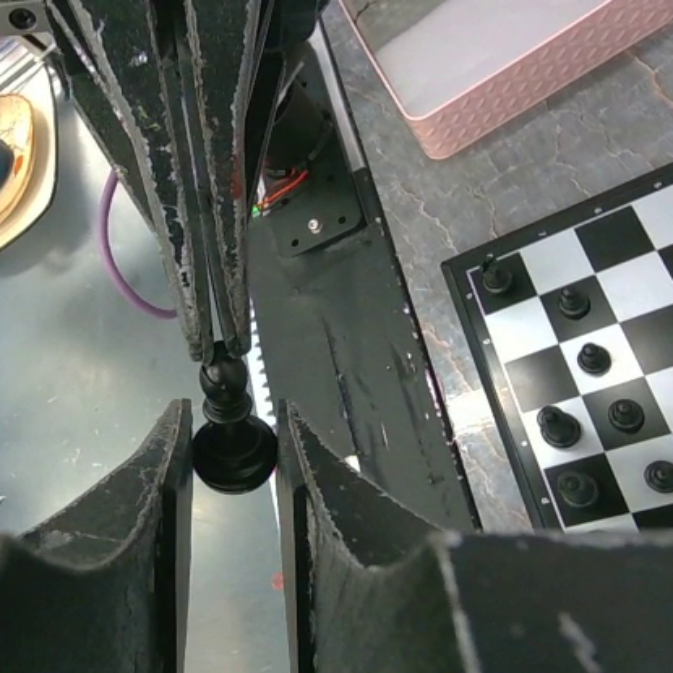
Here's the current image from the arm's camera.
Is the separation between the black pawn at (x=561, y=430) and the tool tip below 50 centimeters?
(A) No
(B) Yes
B

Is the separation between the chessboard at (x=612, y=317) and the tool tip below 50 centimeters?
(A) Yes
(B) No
A

